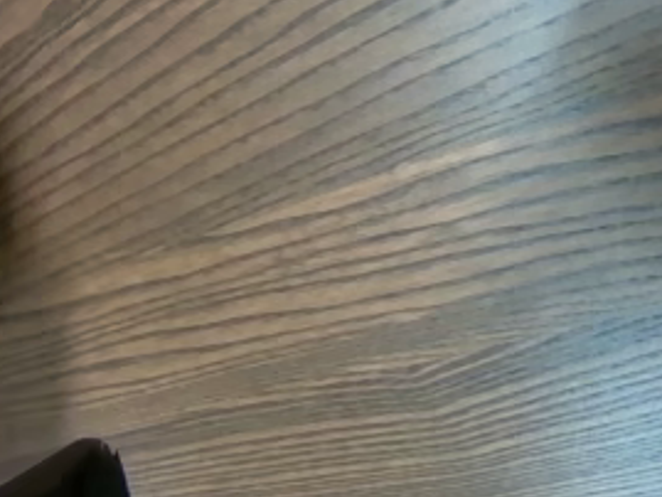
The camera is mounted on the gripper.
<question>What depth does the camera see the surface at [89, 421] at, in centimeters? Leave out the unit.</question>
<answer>38.5</answer>
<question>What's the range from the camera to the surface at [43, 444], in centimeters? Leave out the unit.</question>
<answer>40.4</answer>
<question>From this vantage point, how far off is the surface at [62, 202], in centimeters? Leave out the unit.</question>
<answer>33.9</answer>
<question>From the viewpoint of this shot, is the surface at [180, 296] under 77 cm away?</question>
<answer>yep</answer>
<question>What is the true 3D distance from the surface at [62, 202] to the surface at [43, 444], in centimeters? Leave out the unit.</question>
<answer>13.1</answer>
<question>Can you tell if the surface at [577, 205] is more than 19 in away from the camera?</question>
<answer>nope</answer>
